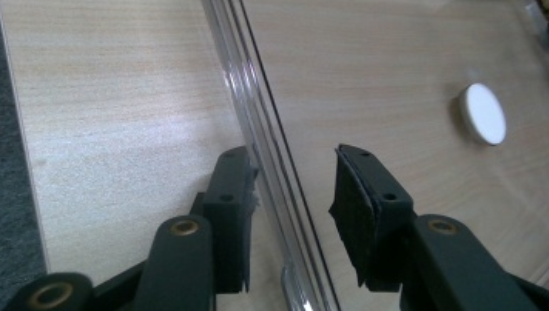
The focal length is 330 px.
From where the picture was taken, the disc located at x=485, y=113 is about 18.4cm away.
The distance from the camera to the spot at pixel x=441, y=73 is 19.3cm.
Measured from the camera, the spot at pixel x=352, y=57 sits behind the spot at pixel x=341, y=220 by 6.2cm.
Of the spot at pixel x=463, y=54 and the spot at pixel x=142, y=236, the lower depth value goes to the spot at pixel x=142, y=236.
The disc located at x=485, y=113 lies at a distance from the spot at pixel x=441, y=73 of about 3.2cm.
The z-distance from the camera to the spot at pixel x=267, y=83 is 11.0cm.
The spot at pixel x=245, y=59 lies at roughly 10.8cm from the camera.
